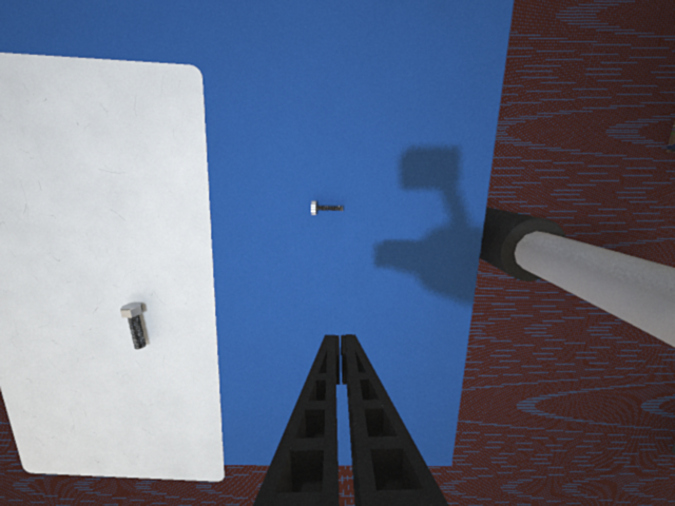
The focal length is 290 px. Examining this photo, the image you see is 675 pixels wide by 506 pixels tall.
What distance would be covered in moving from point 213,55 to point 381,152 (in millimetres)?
239

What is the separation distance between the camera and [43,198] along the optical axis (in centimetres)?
39.7

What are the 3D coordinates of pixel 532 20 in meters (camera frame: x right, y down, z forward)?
(0.768, -0.918, 1.138)

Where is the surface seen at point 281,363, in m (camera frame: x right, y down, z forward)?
(-0.091, 0.178, 0.465)

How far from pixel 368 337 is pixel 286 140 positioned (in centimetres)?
31.3

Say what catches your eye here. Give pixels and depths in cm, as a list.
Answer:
- bolt [323, 208]: 38.9 cm

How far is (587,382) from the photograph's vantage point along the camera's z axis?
1.563 meters

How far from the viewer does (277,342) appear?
45.5 cm

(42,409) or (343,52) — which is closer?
(343,52)

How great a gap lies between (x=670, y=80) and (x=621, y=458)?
2007mm

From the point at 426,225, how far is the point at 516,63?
48.10 inches

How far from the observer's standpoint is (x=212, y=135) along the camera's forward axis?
37.7 cm

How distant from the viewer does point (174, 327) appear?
1.468 feet

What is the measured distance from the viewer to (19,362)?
463 millimetres

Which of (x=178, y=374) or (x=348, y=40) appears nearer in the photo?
(x=348, y=40)

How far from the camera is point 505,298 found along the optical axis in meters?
1.440

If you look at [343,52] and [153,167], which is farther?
[153,167]

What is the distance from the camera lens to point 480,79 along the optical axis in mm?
360
